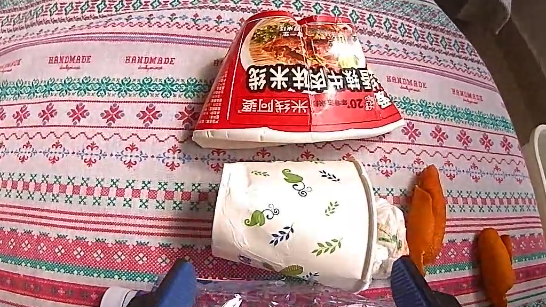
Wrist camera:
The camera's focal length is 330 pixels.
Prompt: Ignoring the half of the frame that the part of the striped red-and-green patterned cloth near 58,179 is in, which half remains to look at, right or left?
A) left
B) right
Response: B

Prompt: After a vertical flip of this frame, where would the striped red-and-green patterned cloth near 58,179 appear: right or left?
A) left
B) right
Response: A

